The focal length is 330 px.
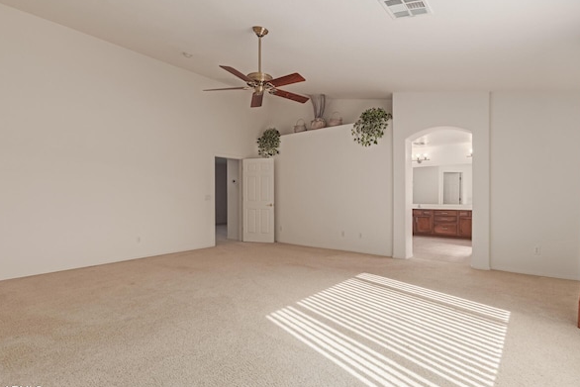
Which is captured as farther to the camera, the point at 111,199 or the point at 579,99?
the point at 111,199

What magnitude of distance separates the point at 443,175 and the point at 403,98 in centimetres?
454

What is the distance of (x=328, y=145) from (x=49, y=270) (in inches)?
212

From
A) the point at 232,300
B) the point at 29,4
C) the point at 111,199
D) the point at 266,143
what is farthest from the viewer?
the point at 266,143

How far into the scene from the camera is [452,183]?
9.44 meters

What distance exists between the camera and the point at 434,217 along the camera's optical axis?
9.16m

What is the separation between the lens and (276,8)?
352 centimetres

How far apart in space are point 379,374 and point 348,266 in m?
3.17

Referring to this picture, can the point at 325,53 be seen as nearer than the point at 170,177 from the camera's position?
Yes

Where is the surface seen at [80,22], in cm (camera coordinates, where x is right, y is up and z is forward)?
(-302, 247, 475)

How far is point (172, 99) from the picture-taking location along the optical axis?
21.2 ft

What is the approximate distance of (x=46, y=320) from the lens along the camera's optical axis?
2997 millimetres

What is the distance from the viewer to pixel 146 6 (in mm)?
3966

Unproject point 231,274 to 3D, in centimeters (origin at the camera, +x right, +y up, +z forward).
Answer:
(-85, -117, 470)

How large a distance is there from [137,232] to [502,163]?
6.20 metres

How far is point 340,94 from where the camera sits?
6817 millimetres

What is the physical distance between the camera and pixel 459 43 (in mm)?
3631

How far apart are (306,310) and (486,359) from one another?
5.11 ft

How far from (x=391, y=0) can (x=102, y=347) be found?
382 cm

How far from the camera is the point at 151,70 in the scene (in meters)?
6.12

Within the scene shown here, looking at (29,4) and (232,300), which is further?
(29,4)

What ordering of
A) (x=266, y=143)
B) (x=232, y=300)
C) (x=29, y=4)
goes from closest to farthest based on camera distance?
(x=232, y=300) < (x=29, y=4) < (x=266, y=143)

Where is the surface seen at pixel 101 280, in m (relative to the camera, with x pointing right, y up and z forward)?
(-2.53, -1.17, 4.36)
